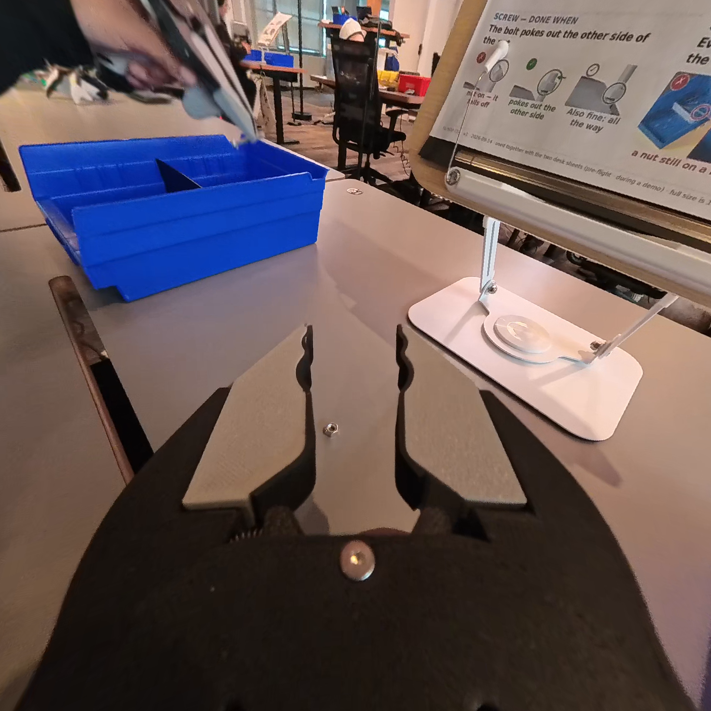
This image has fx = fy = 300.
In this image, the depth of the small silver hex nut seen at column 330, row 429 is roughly 24.0 cm.
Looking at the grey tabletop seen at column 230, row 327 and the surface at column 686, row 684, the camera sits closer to the surface at column 686, row 684.
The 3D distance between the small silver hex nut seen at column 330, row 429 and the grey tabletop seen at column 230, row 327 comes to 16.0 cm.
